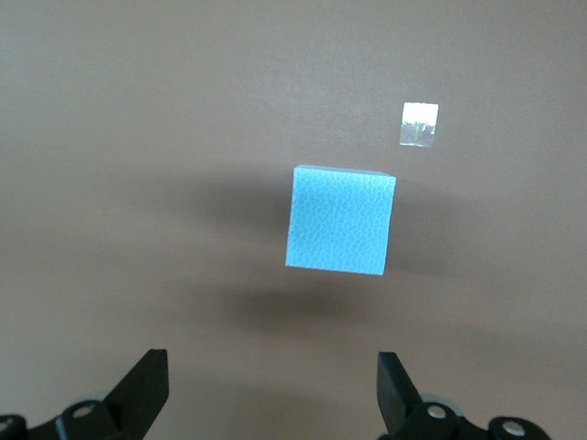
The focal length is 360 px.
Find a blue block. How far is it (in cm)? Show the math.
Position in the image: (341, 206)
Endpoints: (335, 270), (345, 169)
Span in pixels = sqrt((345 - 335)**2 + (270 - 169)**2) = 101 px
Actual span ~ 6.1 cm
Depth = focal length * actual span / span in pixels = 360 * 6.1 / 101 = 21.7 cm
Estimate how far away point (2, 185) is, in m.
0.29
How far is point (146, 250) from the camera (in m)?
0.29
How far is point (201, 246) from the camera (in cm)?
28.7
